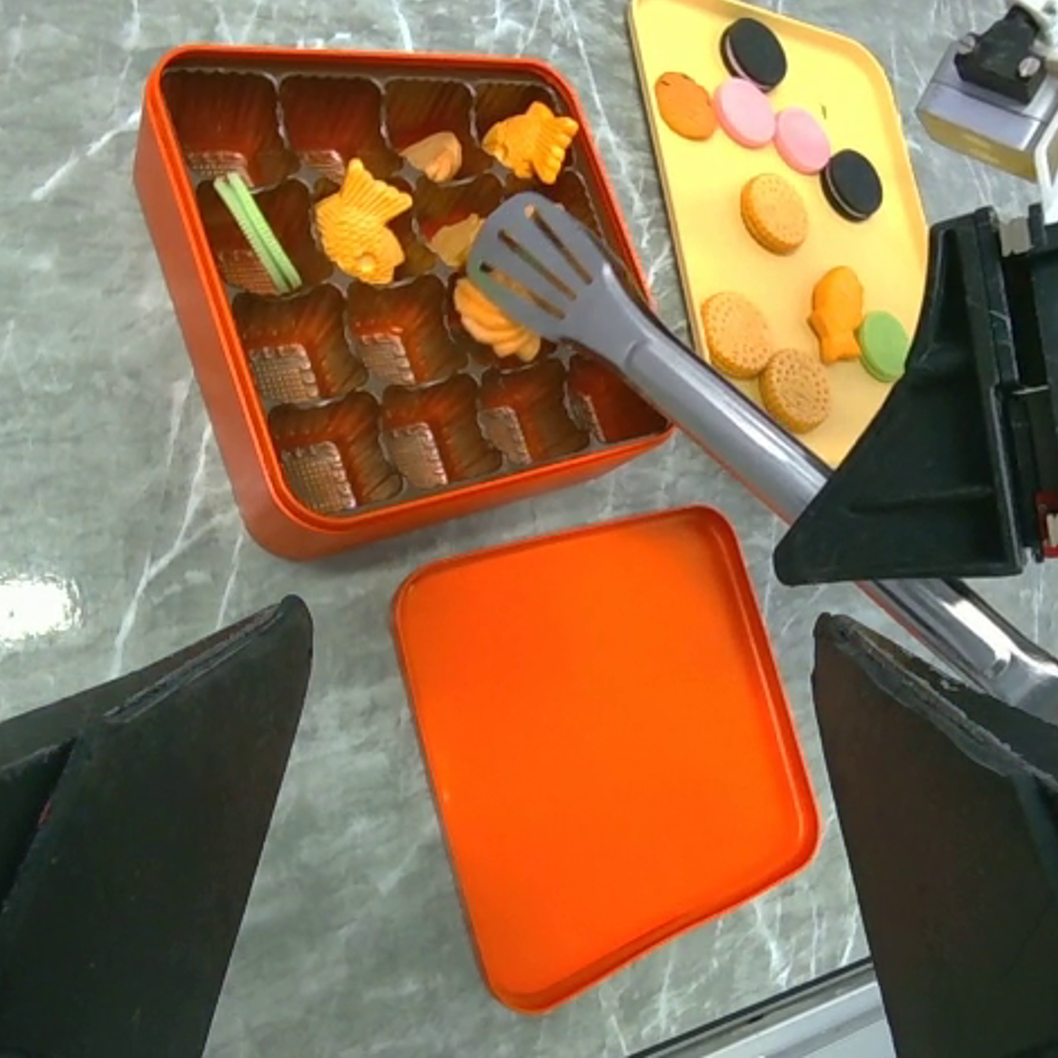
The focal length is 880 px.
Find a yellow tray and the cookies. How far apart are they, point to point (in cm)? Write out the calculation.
Yellow tray: at (687, 248), depth ≈ 49.3 cm
Cookies: at (773, 210), depth ≈ 52.3 cm
Difference across the image ≈ 6.3 cm
Depth difference = 52.3 − 49.3 = 3.0 cm
Straight-line distance = √(difference across the image² + depth difference²) = √(6.3² + 3.0²) = 7.0 cm
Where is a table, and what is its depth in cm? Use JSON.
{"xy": [12, 383], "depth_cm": 31.1}
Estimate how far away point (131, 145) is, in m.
0.351
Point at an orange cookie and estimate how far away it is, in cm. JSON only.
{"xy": [489, 320], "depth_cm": 36.3}
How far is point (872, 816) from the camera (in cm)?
11.7
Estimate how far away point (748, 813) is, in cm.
42.7
